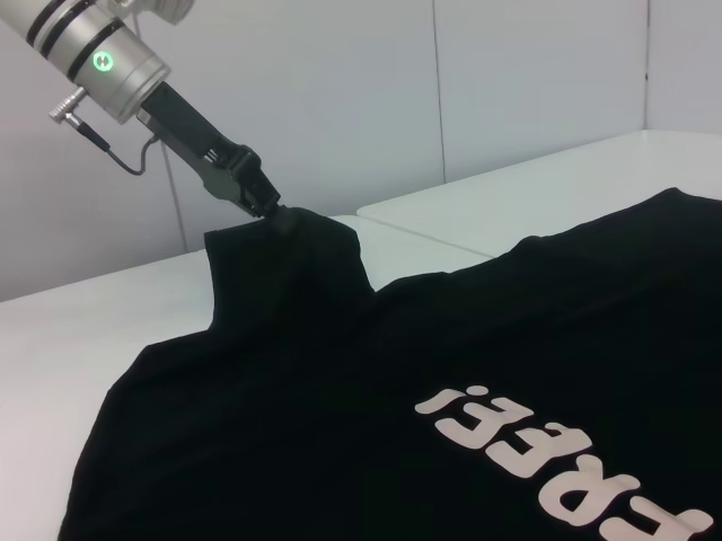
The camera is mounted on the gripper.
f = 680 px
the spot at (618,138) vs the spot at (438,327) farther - the spot at (618,138)
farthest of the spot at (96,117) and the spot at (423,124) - the spot at (423,124)
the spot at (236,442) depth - 40.6 cm
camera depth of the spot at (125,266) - 83.8 cm
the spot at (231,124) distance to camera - 86.0 cm
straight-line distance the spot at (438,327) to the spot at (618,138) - 77.4 cm
